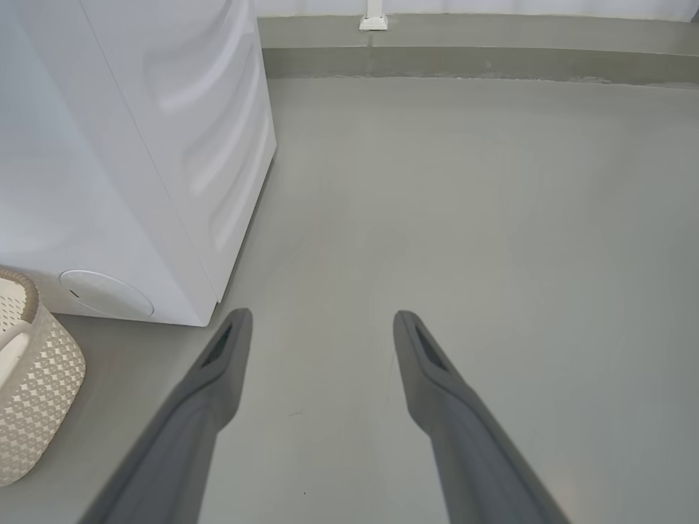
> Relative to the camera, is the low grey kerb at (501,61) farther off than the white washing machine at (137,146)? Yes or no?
yes
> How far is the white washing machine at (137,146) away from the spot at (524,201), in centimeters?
52.4 cm
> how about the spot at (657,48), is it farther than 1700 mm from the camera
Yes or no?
no
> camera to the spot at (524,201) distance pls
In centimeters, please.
56.3 cm
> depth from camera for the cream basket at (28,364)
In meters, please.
0.304 m
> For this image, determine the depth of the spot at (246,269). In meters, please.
0.489 m
